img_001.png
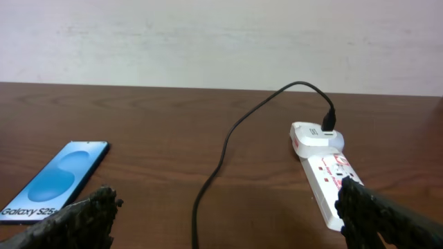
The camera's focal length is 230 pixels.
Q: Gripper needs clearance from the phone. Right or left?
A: right
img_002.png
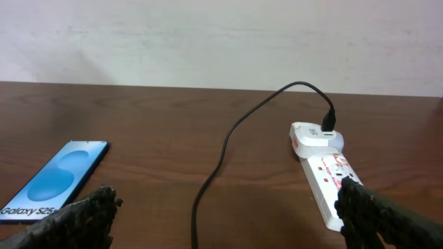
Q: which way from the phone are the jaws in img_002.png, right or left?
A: right
